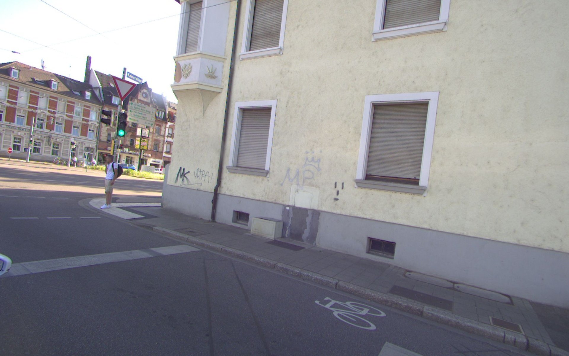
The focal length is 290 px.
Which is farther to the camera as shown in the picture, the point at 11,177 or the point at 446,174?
the point at 11,177

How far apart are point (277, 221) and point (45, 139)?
56.6m

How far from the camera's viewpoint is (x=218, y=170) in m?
9.18

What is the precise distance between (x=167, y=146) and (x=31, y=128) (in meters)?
25.0

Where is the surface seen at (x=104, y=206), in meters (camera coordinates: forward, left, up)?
(9.40, 5.84, -0.64)

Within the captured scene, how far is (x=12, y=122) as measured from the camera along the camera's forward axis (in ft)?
145

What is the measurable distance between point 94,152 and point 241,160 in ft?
187

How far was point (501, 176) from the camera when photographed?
5435mm

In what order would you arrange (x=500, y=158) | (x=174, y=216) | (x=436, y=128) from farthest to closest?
(x=174, y=216), (x=436, y=128), (x=500, y=158)

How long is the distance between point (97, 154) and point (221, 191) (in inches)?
2231

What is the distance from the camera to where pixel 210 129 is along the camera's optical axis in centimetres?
941

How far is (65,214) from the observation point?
25.4 feet

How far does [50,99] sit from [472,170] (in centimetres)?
6106

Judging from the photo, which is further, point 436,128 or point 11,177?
point 11,177

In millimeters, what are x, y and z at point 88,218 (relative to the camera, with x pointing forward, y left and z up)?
(7761, 5240, -840)

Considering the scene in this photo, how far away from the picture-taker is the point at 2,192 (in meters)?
10.00

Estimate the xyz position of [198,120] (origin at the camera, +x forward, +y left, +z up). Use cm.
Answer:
(976, 292, 211)

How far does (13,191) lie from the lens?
34.2 ft

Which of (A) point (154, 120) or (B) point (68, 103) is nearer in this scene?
(A) point (154, 120)

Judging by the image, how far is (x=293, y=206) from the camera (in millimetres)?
7668

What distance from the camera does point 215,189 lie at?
29.2ft

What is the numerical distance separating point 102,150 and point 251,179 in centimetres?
5601

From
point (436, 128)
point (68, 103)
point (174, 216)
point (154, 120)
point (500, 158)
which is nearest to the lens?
point (500, 158)
